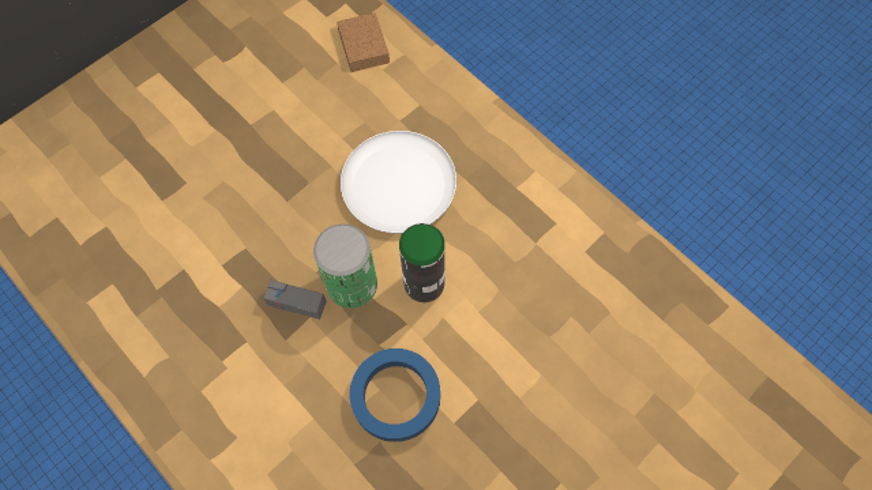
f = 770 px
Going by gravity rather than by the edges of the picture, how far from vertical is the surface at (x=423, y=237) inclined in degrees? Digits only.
90
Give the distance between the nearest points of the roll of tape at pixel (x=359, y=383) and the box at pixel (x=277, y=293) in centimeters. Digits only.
8.6
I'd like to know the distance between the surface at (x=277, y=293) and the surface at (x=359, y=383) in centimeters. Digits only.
15.6
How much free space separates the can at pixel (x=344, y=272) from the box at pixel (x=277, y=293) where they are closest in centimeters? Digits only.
0.6
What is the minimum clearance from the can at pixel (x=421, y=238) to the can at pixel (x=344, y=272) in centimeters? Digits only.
3.4
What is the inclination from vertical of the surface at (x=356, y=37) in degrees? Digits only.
90
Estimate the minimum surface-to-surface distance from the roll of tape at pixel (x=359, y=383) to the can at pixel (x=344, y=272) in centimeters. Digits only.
7.0
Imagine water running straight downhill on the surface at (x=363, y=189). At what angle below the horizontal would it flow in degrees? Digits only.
0
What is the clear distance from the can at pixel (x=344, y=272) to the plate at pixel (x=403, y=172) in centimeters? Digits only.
4.6
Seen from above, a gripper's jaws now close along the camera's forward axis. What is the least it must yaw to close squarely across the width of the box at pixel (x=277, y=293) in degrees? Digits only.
16
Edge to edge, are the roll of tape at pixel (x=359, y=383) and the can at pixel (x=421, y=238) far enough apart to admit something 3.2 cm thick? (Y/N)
Y.
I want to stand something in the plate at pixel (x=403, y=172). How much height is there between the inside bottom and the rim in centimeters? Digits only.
1.4
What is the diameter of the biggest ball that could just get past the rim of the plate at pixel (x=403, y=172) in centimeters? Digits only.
15.6
